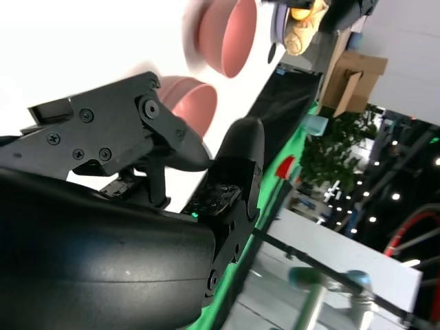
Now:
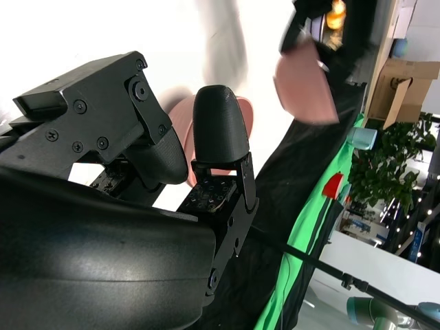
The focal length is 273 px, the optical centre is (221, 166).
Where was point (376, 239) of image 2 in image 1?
[319, 217]
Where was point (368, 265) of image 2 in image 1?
[310, 239]
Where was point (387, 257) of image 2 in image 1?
[327, 233]
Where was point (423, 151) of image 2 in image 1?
[366, 139]
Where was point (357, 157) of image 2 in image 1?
[310, 141]
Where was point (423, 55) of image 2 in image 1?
[374, 50]
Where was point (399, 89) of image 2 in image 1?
[350, 81]
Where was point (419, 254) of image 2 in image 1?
[353, 230]
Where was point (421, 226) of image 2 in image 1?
[358, 206]
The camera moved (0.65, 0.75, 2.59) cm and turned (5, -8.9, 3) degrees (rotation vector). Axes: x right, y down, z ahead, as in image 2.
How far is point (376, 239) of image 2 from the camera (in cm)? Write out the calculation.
Same point in image 1: (319, 217)
Lens distortion: small
With the camera's turn undone = (319, 217) rotated by (-5, 8.9, -3) degrees = (376, 240)
Parallax in y = 240 - 239 = 1 px, too small to triangulate
Depth ≈ 447.2 cm
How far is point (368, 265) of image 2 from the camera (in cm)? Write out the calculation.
Same point in image 1: (310, 239)
Lens distortion: small
With the camera's turn undone = (310, 239) rotated by (-5, 8.9, -3) degrees = (368, 265)
Parallax in x = 368 - 368 = 0 px, too small to triangulate
Depth ≈ 152.8 cm
